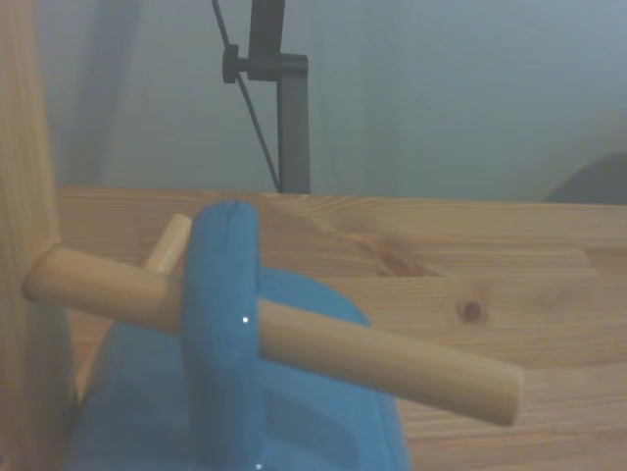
What is the Euclidean distance between the peg located at x=372, y=362 and the spot at pixel x=70, y=276? Answer in a sentence.
Answer:
My estimate is 0.05m.
What is the Euclidean distance between the spot at pixel x=52, y=254 and the spot at pixel x=509, y=195? Answer in a sentence.
Answer:
My estimate is 0.91m.
What is the Euclidean distance between the spot at pixel x=419, y=42 and the spot at pixel x=604, y=237? Answer in a sentence.
Answer:
My estimate is 0.33m.
What is the Euclidean distance between the spot at pixel x=409, y=168 and the spot at pixel x=112, y=17? Answer in a sentence.
Answer:
My estimate is 0.43m.
What's the depth to the peg located at x=372, y=362? Answer in a sentence.
Answer:
It's about 0.09m away.
